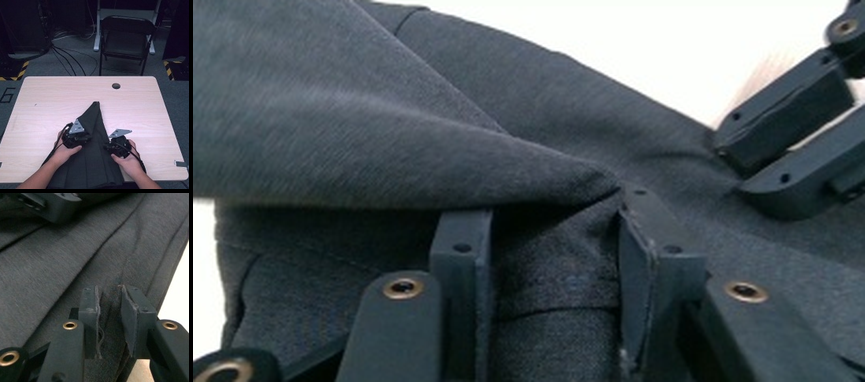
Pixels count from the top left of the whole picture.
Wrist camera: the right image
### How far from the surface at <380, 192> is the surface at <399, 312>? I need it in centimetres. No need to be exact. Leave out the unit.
3

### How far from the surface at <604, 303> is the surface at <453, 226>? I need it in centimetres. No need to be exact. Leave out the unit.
3

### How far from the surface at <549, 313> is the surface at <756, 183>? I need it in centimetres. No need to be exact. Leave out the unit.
8

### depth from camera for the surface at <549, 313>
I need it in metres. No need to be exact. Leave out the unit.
0.09

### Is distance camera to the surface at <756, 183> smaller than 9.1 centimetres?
No

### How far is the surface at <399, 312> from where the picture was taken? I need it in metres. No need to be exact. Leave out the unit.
0.06

